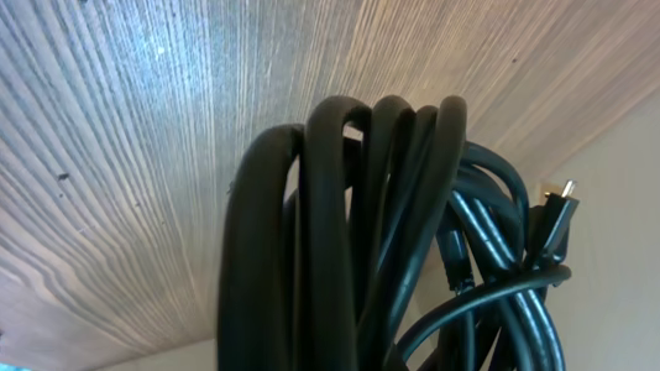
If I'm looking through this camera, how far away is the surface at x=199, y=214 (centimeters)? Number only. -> 36.9
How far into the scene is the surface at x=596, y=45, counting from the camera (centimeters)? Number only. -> 31.0
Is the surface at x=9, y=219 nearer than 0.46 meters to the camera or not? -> yep
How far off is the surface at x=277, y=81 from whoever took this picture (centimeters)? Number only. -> 24.7
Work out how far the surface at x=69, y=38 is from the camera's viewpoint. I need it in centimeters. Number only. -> 18.7
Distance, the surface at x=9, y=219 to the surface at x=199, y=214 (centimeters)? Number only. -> 13.3
